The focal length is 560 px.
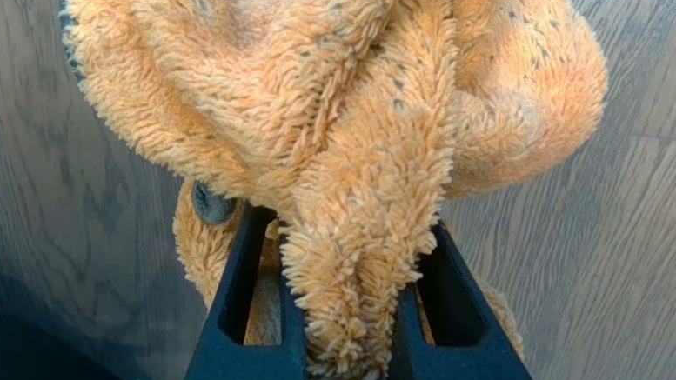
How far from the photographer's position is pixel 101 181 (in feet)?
1.497

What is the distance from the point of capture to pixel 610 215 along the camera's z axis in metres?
0.486

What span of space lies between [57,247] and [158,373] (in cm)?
16.3

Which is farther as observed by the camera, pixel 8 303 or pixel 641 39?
pixel 8 303

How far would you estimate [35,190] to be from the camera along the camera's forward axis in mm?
457

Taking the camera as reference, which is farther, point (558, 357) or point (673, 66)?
point (558, 357)

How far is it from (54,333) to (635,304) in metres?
0.546

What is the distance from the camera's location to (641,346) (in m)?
0.547

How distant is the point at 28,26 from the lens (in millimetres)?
402

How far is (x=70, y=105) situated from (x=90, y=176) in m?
0.063

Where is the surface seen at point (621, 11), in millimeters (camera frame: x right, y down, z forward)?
(202, -128, 417)

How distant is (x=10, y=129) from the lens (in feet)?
1.425

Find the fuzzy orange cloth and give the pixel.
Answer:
(338,50)

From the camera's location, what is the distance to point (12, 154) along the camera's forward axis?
1.456 ft

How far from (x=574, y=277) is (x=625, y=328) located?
0.079m

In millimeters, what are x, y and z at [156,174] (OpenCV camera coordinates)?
(-154, -14, 455)

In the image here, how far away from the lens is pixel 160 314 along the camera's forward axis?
51.3cm

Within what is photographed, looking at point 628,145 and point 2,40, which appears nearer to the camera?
point 2,40
